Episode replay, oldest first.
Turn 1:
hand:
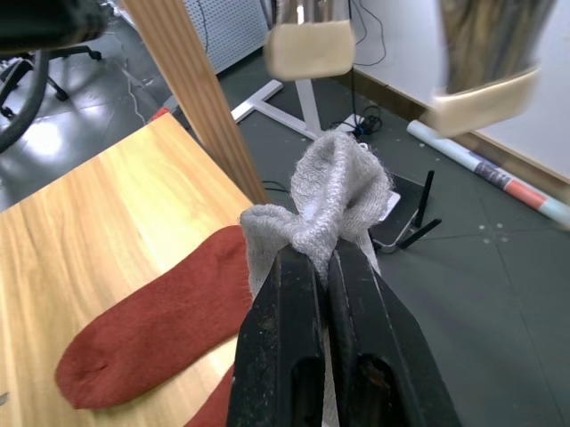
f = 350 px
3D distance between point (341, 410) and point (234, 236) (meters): 0.249
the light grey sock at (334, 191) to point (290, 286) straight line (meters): 0.032
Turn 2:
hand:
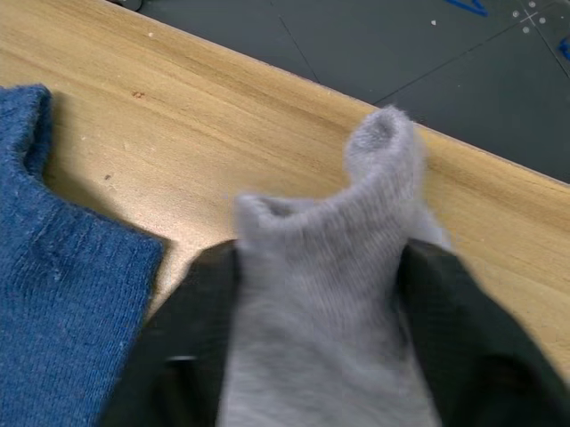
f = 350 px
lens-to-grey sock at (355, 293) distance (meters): 0.091
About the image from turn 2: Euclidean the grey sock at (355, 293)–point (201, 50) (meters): 0.091
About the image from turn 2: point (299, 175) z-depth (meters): 0.103
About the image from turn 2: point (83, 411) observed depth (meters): 0.098
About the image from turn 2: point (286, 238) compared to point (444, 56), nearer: point (286, 238)
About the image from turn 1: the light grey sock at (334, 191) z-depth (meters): 0.093
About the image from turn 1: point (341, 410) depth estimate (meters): 0.066
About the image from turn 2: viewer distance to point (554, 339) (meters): 0.106
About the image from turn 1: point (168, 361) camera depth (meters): 0.252
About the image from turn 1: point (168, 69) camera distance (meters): 0.336
